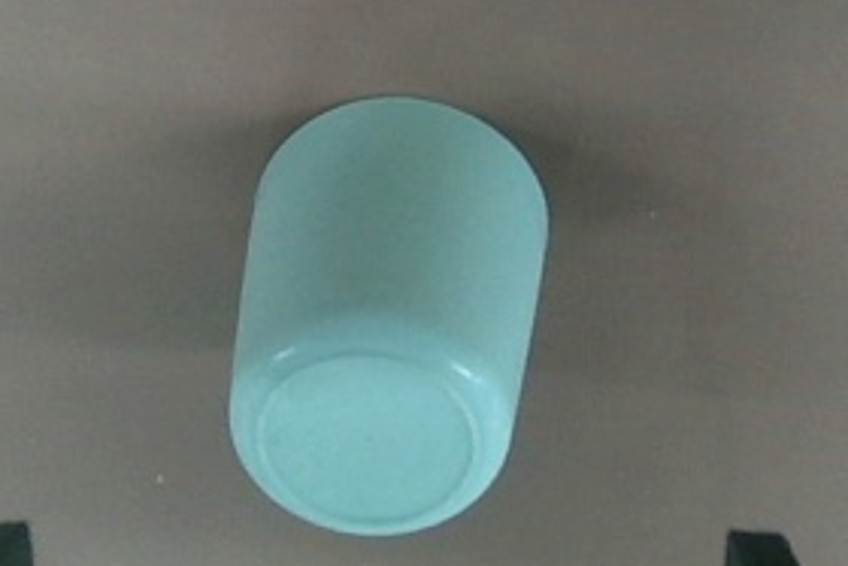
**Can you estimate how long the mint green cup is?**
~10 cm

**Give me the width of the mint green cup, please.**
~6 cm

